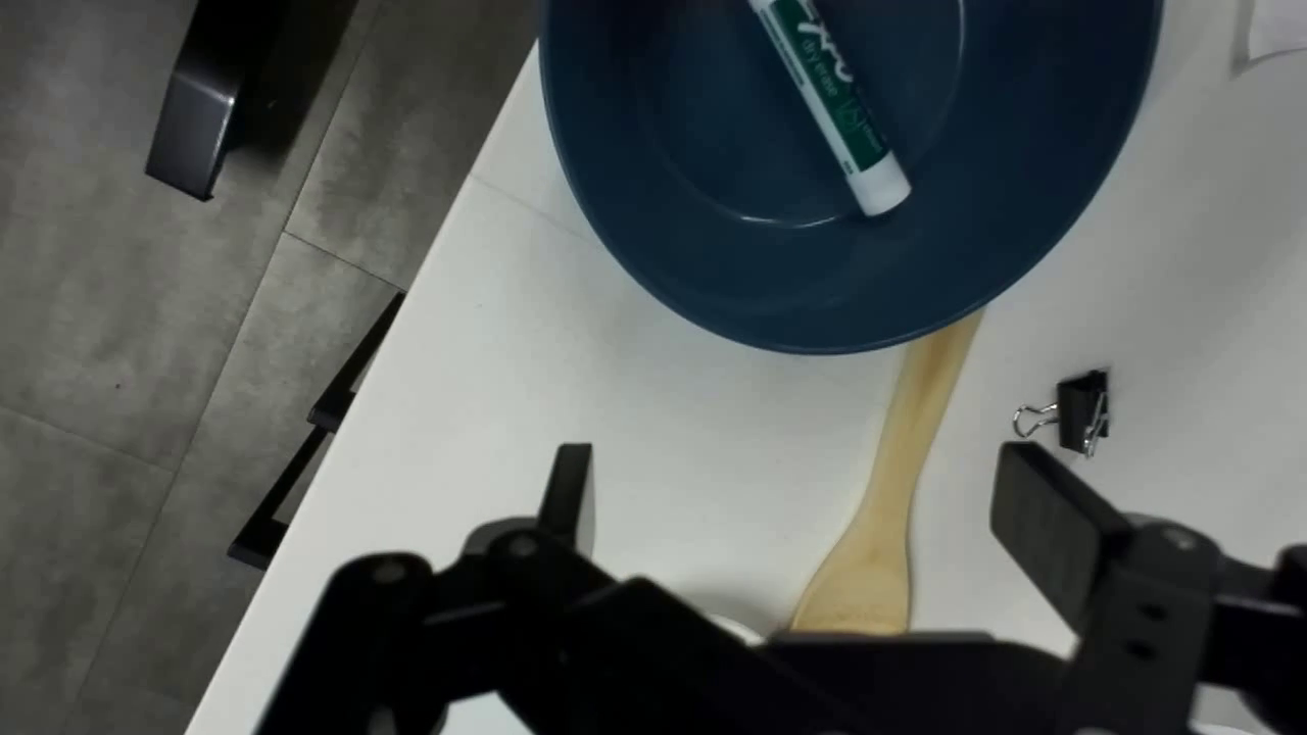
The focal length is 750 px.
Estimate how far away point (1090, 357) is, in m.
0.334
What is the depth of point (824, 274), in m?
0.267
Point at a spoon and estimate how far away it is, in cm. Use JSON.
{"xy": [905, 460], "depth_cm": 34.4}
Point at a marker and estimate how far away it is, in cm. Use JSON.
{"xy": [832, 103], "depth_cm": 25.5}
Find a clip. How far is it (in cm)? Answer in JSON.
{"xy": [1083, 407], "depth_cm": 33.3}
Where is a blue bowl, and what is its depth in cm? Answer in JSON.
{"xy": [1042, 195], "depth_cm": 23.6}
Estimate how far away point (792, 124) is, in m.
0.273
